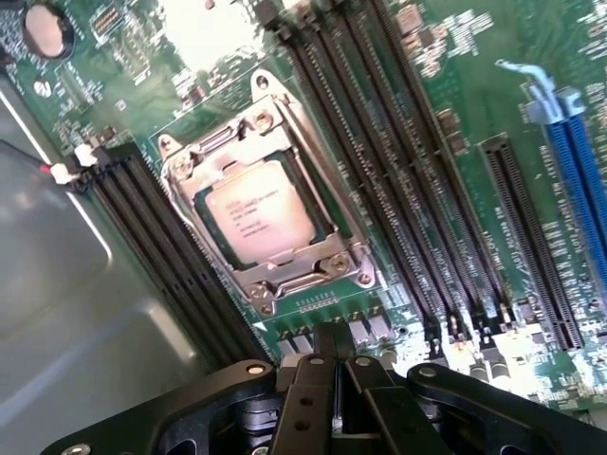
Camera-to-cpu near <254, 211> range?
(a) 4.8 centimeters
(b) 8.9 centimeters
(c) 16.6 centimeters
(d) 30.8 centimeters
c
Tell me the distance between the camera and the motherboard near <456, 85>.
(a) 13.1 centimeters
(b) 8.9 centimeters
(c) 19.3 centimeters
a
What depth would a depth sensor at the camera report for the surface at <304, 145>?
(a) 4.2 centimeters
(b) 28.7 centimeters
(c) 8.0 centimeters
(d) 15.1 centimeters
d
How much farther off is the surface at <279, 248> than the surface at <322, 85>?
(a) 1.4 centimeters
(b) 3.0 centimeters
b
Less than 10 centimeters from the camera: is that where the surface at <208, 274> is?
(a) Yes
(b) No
b
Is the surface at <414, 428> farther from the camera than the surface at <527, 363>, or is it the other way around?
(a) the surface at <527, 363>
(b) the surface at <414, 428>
a
